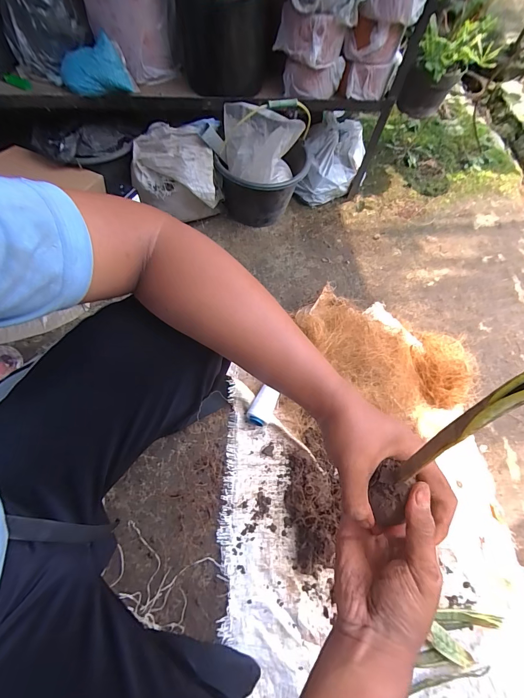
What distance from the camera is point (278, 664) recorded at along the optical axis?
0.63 meters

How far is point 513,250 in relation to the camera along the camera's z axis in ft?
3.82

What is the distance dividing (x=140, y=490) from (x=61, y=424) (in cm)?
41.3

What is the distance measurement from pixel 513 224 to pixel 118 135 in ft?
4.63

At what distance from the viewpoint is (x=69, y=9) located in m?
0.72

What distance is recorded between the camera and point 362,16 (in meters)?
0.75

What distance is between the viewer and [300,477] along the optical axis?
2.530 feet

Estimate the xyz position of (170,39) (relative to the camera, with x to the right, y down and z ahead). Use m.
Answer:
(-0.225, -0.761, 0.791)

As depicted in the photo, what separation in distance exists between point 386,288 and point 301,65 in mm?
651

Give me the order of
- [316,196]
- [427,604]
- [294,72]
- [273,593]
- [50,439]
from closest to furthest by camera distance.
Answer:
[427,604]
[50,439]
[273,593]
[294,72]
[316,196]

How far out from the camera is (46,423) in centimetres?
40.7

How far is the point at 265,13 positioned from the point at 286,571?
3.957 ft

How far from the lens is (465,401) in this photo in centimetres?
88.3

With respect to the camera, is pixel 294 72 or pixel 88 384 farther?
pixel 294 72

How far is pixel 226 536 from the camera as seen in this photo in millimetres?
722

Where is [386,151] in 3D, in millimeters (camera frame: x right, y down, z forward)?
(530, -840, 1368)

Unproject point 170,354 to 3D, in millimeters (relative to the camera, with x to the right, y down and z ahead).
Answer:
(-122, 7, 429)

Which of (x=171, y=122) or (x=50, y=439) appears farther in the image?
(x=171, y=122)

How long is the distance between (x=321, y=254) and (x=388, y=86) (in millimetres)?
480

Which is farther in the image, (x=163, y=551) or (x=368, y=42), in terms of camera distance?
(x=368, y=42)

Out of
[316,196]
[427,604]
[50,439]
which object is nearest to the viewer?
[427,604]

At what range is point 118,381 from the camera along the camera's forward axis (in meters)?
0.43

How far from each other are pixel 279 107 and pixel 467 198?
889mm
